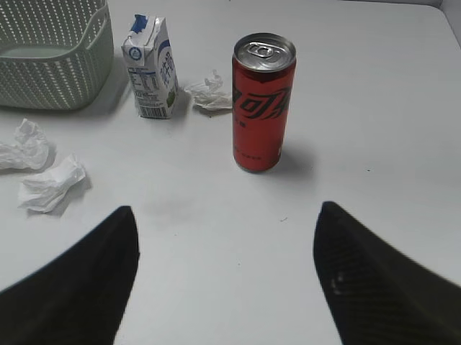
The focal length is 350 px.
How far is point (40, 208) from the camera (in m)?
0.367
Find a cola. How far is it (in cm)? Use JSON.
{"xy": [261, 104], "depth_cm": 31.8}
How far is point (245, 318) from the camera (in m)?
0.305
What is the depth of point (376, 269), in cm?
8.0
